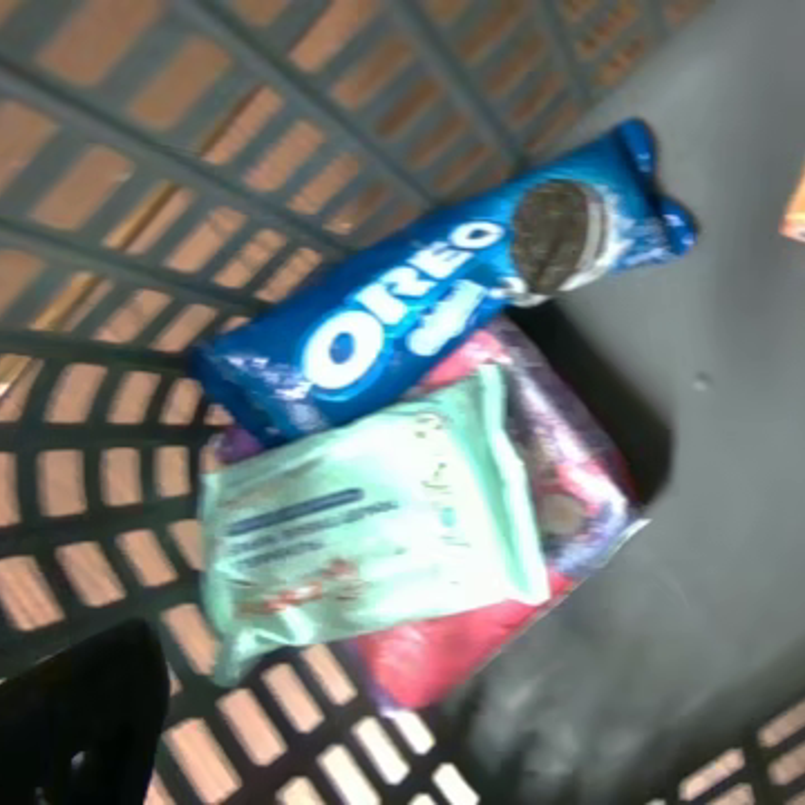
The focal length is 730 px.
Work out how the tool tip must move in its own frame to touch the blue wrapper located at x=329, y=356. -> You'd move 2.4 inches left, 1.0 inches down and 6.5 inches forward.
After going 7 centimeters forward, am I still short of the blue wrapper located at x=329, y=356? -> Yes
